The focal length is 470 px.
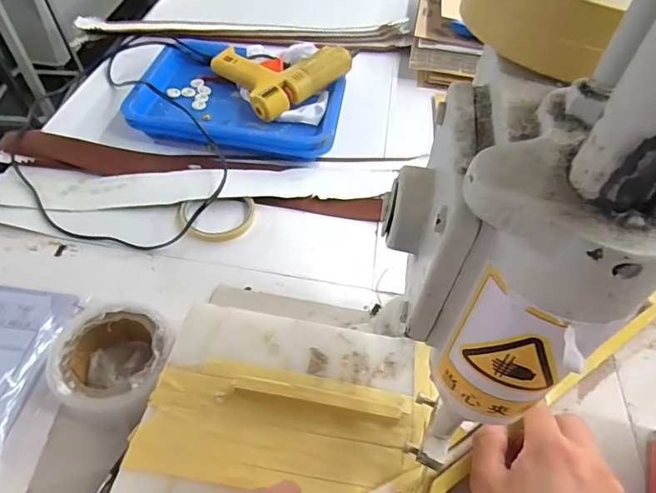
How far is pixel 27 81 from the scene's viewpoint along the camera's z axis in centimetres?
146.6

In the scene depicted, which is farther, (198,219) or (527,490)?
(198,219)

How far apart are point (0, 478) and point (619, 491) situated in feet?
1.487

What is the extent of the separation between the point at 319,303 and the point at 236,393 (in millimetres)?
158

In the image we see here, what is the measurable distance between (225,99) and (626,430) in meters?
0.618

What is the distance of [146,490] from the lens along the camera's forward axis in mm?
325

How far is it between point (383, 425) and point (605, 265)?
0.865 feet

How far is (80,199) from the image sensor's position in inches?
22.26

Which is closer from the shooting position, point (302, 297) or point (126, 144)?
point (302, 297)

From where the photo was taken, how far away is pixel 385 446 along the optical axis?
357 mm

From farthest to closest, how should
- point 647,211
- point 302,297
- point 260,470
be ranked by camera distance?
point 302,297 → point 260,470 → point 647,211

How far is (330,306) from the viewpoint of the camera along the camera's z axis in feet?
1.648

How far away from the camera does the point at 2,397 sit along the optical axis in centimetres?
40.9

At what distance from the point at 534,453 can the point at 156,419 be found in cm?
26.6

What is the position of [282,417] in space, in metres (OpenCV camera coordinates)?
(-0.035, 0.131, 0.363)

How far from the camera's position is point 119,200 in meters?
0.571

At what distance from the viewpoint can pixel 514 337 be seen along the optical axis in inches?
7.11

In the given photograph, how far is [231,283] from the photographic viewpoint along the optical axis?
1.676ft

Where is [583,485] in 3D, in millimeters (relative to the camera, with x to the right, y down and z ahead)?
(154, 144, 287)

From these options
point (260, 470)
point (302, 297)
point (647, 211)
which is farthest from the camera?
point (302, 297)

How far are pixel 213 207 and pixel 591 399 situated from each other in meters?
0.433

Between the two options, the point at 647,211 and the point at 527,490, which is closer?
the point at 647,211

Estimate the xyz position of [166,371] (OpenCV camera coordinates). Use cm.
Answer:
(-13.1, 10.2, 38.4)
